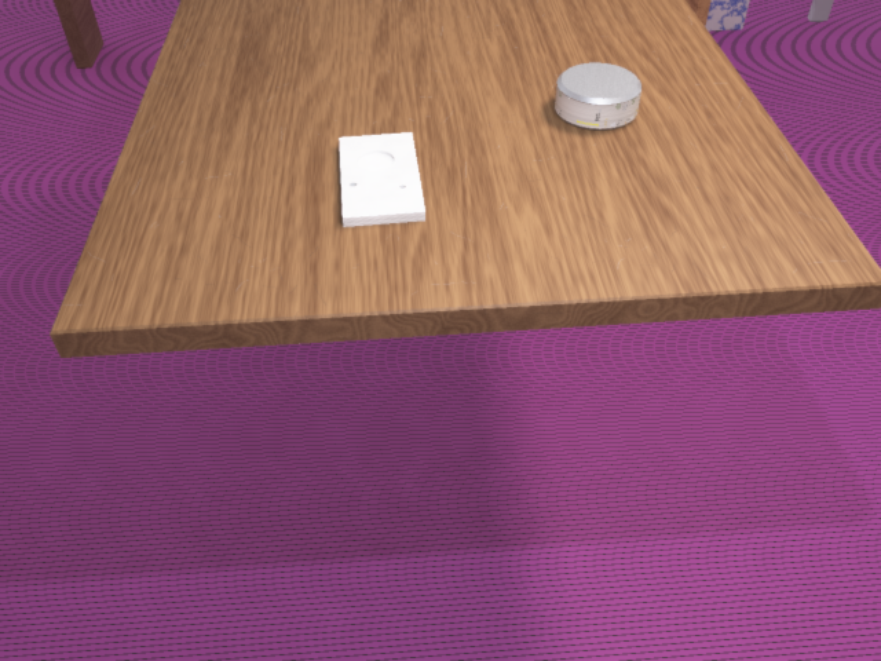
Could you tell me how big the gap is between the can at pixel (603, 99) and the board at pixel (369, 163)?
15.4 centimeters
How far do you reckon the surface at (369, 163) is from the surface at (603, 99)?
23.7 centimeters
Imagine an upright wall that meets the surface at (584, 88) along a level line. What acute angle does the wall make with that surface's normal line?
1 degree
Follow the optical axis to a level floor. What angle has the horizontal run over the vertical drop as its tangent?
46 degrees
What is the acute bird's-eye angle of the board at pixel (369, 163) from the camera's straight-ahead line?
6 degrees
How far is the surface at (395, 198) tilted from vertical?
90 degrees
